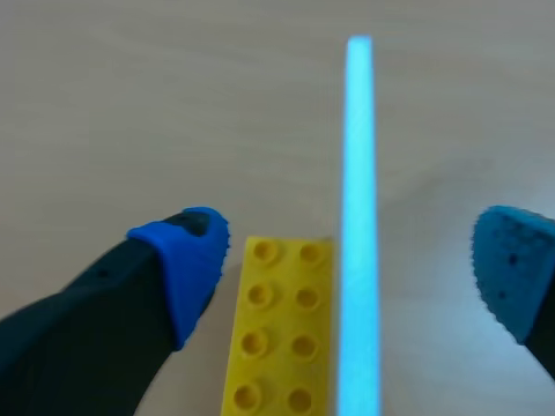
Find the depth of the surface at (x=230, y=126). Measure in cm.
21.5cm.

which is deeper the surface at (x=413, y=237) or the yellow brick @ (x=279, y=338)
The surface at (x=413, y=237).

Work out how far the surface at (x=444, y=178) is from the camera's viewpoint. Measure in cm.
19.5cm.

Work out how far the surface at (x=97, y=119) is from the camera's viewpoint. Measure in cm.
22.0cm.

